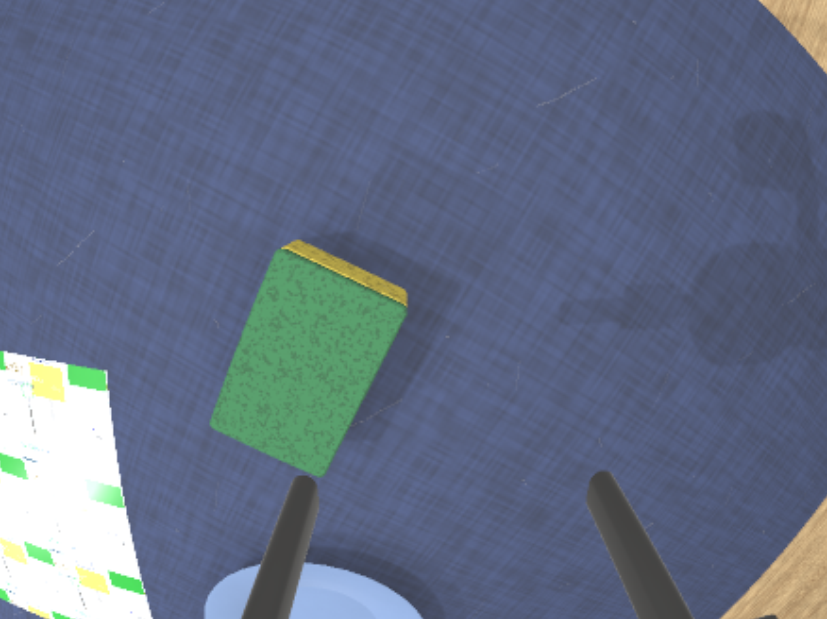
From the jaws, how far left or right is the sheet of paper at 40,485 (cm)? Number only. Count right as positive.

-30

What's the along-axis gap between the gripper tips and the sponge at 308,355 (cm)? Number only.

11

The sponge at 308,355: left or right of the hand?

left

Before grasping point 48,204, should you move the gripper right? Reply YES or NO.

NO

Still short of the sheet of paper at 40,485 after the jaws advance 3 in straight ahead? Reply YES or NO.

YES

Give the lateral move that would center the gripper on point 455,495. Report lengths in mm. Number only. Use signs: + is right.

+16

